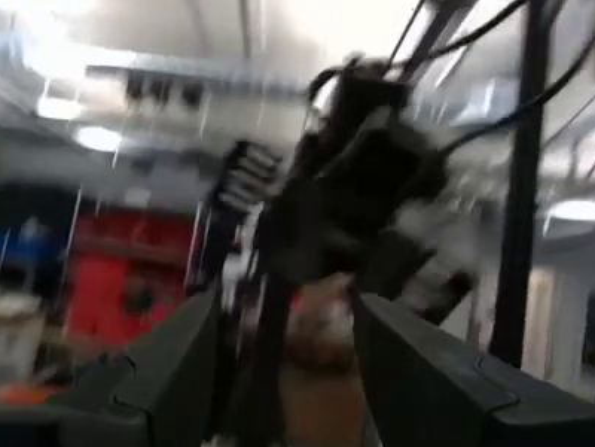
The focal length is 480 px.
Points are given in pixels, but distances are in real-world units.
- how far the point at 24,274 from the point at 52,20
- About 2.42 meters
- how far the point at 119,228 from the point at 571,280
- About 4.05 meters
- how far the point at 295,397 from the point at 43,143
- About 3.69 meters
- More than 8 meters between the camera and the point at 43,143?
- No
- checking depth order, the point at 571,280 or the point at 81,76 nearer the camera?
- The point at 81,76
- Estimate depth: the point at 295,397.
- About 2.55 meters
